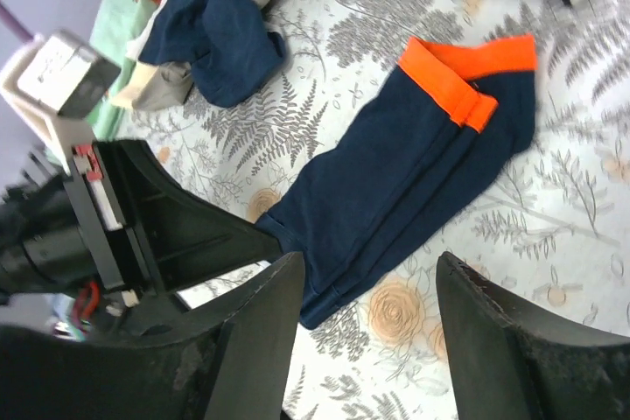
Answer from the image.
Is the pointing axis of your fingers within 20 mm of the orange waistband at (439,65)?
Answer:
No
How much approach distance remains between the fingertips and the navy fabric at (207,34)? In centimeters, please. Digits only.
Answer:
29
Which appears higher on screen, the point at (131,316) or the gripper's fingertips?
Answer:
The gripper's fingertips
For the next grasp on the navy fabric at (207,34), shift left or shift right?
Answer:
left
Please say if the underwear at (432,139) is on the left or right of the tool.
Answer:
right
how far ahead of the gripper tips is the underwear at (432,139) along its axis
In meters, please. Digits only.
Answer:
0.10
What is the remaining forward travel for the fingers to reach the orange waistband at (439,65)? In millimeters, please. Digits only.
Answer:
137
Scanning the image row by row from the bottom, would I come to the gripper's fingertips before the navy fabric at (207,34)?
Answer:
Yes
